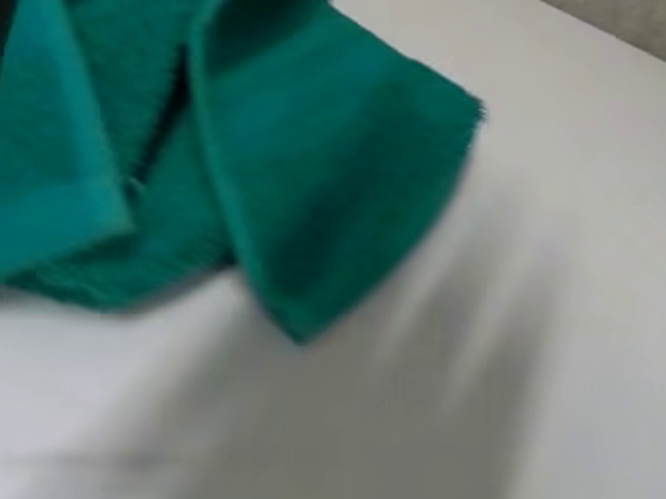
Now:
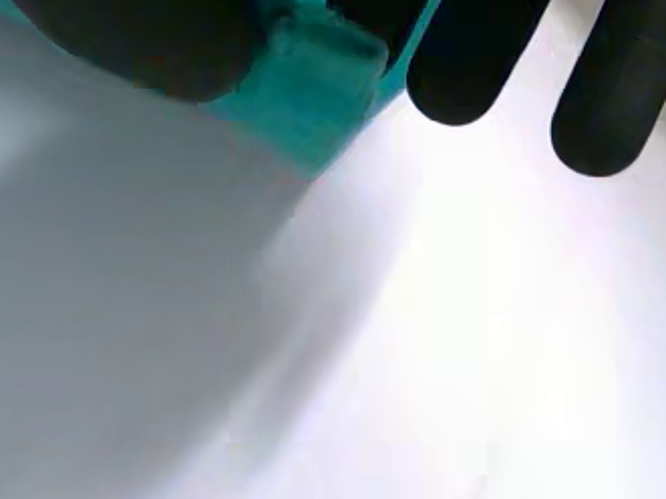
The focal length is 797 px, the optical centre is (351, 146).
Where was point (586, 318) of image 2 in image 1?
out of view
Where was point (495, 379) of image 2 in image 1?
out of view
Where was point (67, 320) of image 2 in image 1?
out of view
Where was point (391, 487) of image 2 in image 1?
out of view
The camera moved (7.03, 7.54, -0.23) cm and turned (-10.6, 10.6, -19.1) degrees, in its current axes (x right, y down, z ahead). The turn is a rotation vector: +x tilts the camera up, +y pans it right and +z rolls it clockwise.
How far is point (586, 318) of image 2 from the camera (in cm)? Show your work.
Match in image 1: out of view, so can't triangulate
Depth: about 39.1 cm
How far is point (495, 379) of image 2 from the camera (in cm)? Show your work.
Match in image 1: out of view, so can't triangulate
Depth: about 32.0 cm
